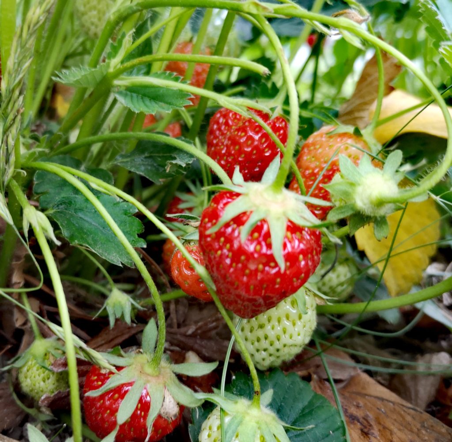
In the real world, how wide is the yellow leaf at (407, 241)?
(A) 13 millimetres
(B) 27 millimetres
B
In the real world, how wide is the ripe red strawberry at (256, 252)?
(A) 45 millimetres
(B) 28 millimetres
B
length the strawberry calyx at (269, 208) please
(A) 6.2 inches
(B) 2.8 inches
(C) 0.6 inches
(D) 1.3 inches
D
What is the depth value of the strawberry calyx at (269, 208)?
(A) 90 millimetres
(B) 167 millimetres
B
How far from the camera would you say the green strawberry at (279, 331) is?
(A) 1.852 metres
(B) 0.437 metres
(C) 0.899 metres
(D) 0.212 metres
D
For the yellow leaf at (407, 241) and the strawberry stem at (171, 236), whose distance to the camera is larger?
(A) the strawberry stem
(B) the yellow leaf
B
